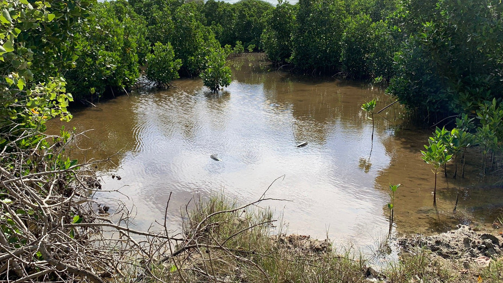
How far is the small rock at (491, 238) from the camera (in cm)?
416.2
